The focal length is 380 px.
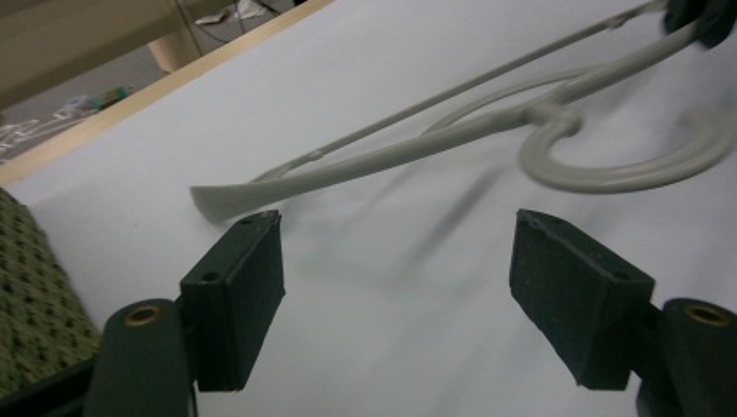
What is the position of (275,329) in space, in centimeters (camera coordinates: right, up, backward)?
(-5.2, -6.8, -21.1)

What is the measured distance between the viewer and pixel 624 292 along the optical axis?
0.07m

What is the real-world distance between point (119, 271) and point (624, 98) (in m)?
0.40

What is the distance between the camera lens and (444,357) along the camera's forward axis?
0.618 feet

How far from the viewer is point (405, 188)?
270 mm

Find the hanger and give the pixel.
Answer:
(418, 145)

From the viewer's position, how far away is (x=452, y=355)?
7.42 inches

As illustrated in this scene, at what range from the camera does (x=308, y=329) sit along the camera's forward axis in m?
0.21

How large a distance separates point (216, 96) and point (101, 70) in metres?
2.20

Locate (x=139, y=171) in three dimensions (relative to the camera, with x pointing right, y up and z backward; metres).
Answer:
(-0.201, 0.033, -0.329)

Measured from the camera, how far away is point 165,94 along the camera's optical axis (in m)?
0.45

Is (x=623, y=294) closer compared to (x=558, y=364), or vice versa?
(x=623, y=294)

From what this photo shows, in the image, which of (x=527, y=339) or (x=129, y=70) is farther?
(x=129, y=70)

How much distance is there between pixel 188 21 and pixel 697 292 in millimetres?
1765

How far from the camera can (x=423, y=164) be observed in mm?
285

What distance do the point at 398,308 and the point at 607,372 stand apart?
14.2 cm

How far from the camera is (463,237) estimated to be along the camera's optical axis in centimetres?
23.6

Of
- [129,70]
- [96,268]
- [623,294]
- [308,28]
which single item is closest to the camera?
[623,294]
